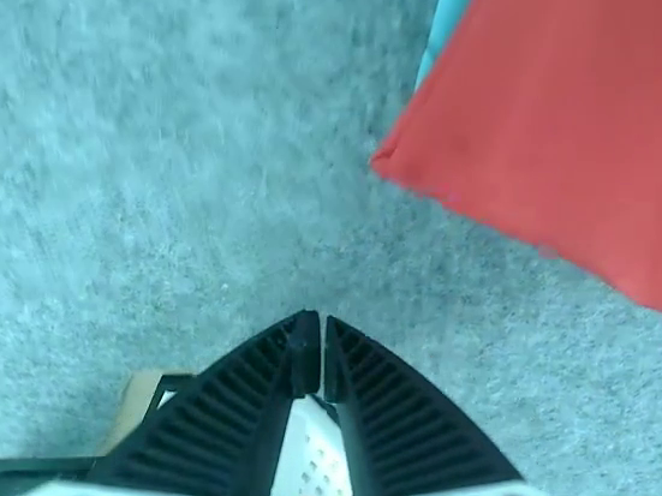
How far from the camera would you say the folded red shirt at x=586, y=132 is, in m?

0.144

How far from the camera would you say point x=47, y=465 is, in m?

0.282

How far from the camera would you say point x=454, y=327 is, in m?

0.229

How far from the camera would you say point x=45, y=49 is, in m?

0.192

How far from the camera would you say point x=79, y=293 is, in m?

0.237

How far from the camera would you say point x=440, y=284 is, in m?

0.221

